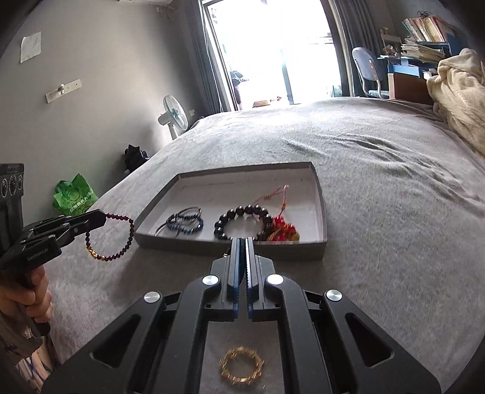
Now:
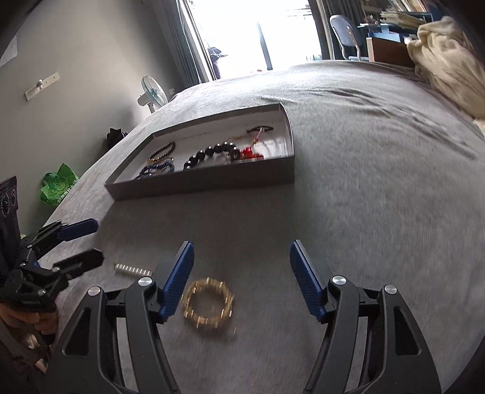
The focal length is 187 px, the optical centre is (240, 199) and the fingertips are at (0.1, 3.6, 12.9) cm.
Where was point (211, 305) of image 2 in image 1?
[244, 367]
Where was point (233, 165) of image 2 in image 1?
[270, 244]
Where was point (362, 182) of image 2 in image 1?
[381, 262]
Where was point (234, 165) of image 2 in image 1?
[270, 244]
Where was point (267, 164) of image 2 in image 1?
[301, 246]
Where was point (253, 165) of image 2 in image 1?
[289, 246]
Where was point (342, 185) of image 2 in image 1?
[363, 266]
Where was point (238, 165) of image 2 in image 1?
[274, 245]
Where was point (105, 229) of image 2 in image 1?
[132, 275]
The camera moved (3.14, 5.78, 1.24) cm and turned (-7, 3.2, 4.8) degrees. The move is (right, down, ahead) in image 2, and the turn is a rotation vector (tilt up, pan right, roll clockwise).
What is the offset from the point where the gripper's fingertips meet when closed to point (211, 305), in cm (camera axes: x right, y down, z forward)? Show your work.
Match in image 1: (244, 367)
Lens distortion: too large to triangulate
Depth by eye ≈ 12.4 cm
Right of the camera ≈ -2.2 cm
Down from the camera ≈ 8.0 cm
Offset = (right, down, depth) - fingertips = (-2.2, 8.0, 12.4) - (0.1, 3.6, 12.9) = (-2.3, 4.4, -0.5) cm
Is that point where the fingertips would close? no
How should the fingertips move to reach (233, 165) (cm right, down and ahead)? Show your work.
Match in image 1: (270, 244)
Lens distortion: small
Without the rotation = (270, 244) rotated by (7, -3.2, -4.8) degrees = (261, 218)
Shift in y = 218 - 165 = 53 px
Pixels from centre = 218 - 199 = 19 px
Depth = (focal length × move down - pixels from centre × move ahead) / shift = (187 × 5.78 - 19 × 1.24) / 53 = (1080.86 - 23.56) / 53 = 1057.3 / 53 = 19.9 cm
Right of the camera = (x - centre x) × depth / focal length = (233 - 240) × 19.9 / 187 = -0.7 cm
Down from the camera = (y - centre y) × depth / focal length = (165 - 199) × 19.9 / 187 = -3.6 cm
Offset = (right, down, depth) - fingertips = (-0.7, -3.6, 19.9) - (0.1, 3.6, 12.9) = (-0.8, -7.2, 7.0) cm
Is that point where the fingertips would close? no
